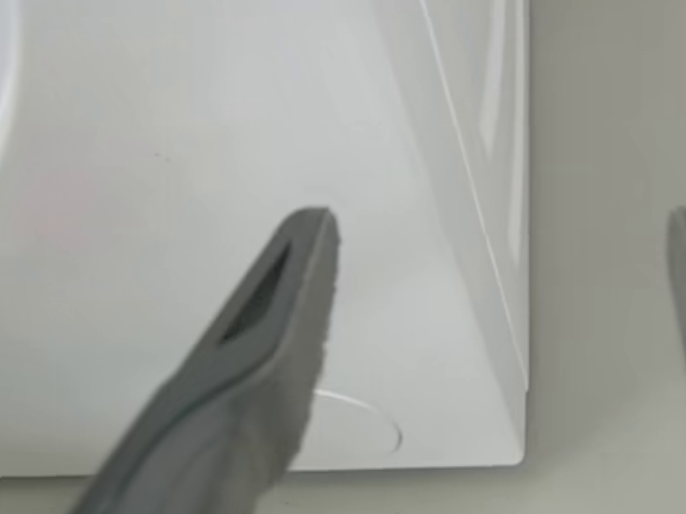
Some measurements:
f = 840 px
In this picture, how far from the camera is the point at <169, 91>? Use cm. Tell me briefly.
Close to 25.3 centimeters.
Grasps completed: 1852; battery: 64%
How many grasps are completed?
1852 grasps
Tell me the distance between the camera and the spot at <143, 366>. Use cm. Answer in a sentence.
Its depth is about 40.4 centimeters.
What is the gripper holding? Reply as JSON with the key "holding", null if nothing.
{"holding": null}
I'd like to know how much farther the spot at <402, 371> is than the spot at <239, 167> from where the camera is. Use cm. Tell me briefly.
Roughly 10.5 centimeters farther from the camera.
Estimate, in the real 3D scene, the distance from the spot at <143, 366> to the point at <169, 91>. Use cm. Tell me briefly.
Roughly 18.3 centimeters.
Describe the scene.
A glossy white object with a sloped, ridged right side fills much of the view, resting against a plain greyish surface. A grey gripper finger reaches in from the bottom, and part of another shows at the right edge.
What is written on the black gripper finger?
The gripper finger is grey, not black, and no writing is visible on it.
